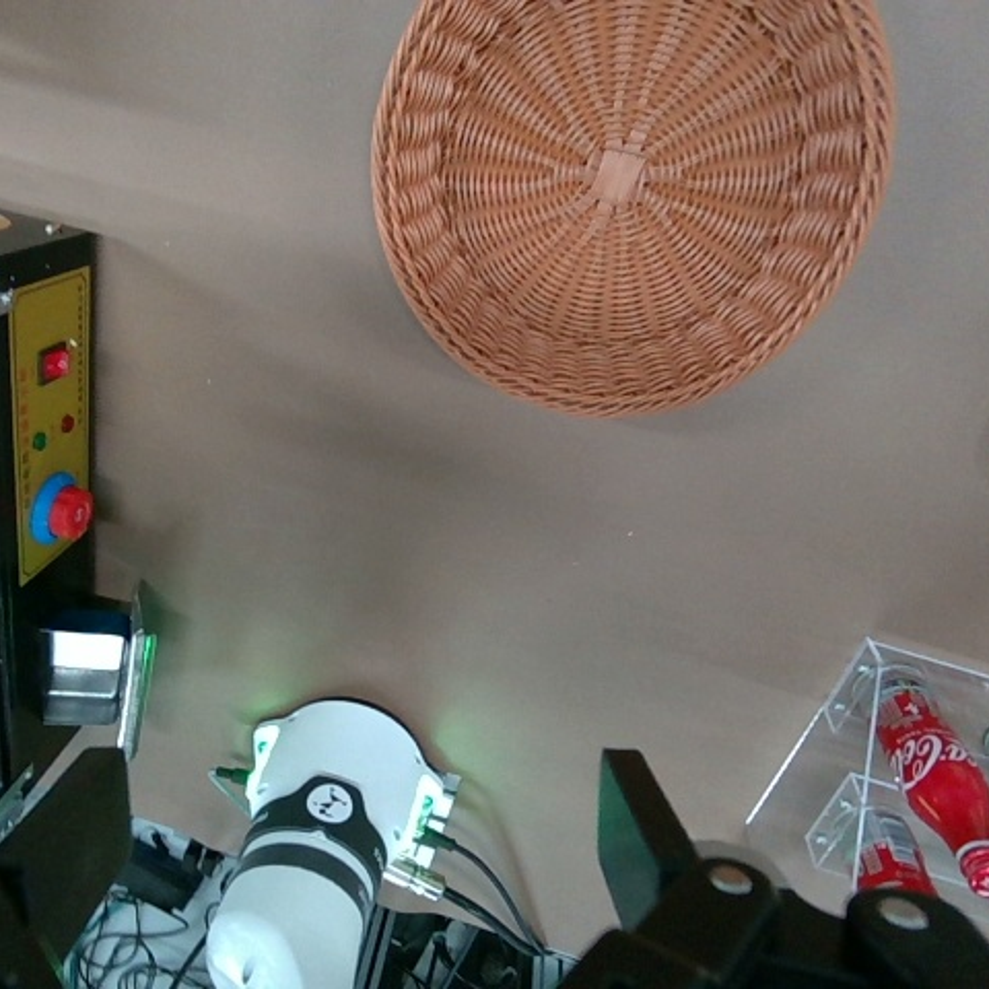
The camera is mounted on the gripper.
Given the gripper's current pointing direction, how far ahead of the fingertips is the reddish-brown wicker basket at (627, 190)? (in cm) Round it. 37
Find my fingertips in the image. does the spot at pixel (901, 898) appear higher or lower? Lower.
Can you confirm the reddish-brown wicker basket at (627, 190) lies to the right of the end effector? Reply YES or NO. YES.
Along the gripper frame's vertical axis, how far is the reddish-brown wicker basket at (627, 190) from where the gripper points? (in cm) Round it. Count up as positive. 19
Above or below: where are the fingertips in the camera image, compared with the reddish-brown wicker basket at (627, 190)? Below.
